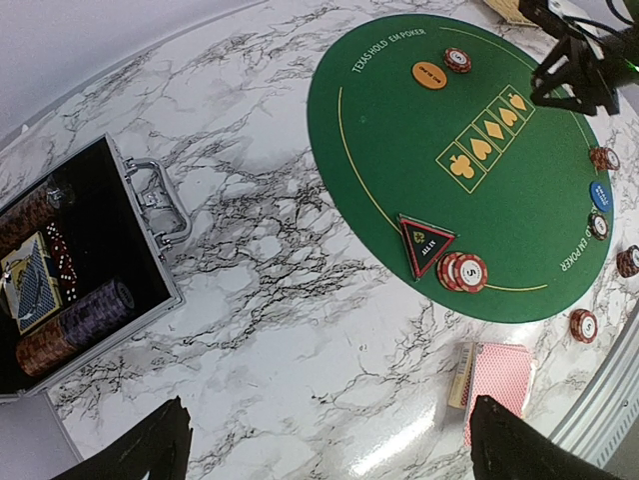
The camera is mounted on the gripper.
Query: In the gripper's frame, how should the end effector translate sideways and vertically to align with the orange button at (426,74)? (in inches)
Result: Aligning the claw with the orange button at (426,74) in gripper coordinates takes 5.3 in right and 5.2 in up.
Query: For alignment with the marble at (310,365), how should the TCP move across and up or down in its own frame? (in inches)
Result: The in-plane displacement from the gripper axis to the marble at (310,365) amounts to 0.6 in left and 5.2 in down.
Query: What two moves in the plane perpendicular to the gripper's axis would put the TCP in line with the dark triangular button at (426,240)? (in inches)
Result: It's 4.0 in right and 1.8 in down in the gripper's frame.
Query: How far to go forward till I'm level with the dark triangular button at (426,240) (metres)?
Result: Close to 0.242 m.
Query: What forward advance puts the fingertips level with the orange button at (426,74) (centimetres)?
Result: That'd be 39.8 cm.
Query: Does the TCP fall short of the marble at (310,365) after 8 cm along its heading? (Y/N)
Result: Y.
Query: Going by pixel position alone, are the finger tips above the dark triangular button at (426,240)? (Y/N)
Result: N.
